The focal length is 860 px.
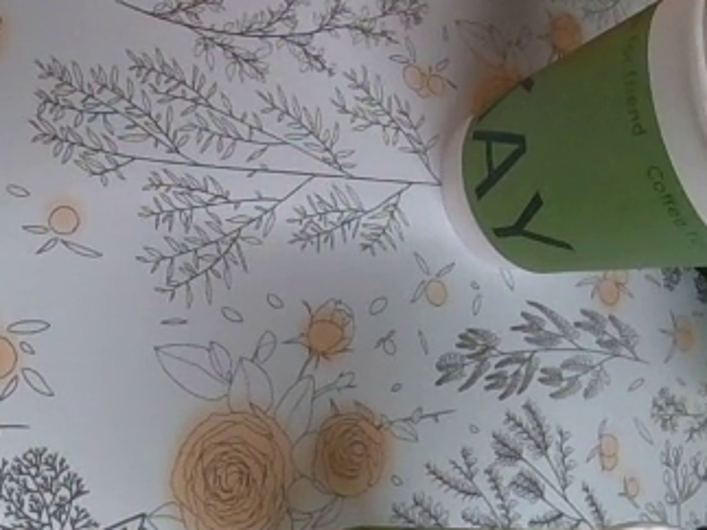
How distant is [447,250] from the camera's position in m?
0.31

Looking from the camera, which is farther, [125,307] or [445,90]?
[445,90]

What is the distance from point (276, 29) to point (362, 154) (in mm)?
50

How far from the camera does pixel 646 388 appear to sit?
0.36 meters

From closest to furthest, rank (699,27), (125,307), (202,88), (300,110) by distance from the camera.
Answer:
1. (699,27)
2. (125,307)
3. (202,88)
4. (300,110)

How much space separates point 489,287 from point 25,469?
175 mm

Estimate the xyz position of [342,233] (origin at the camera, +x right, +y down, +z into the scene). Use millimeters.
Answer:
(-4, -10, 283)

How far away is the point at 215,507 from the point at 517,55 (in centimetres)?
21.0

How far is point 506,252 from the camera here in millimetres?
301

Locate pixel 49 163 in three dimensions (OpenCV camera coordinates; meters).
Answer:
(-0.084, -0.028, 0.228)

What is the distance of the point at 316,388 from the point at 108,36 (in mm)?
124

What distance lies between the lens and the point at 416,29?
1.036 ft

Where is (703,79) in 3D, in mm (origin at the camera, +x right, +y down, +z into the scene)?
(83, -44, 214)

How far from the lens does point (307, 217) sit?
0.28 metres

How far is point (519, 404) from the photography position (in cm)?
31.8

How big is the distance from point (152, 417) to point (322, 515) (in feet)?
0.21

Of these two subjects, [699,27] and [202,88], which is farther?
[202,88]

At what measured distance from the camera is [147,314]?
0.24 metres

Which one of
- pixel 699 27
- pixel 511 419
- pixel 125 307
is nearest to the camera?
pixel 699 27

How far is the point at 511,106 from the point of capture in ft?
0.93

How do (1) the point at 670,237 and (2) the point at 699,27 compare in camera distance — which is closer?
(2) the point at 699,27

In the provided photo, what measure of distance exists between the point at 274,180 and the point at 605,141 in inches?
3.85

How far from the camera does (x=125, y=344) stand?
0.767 feet
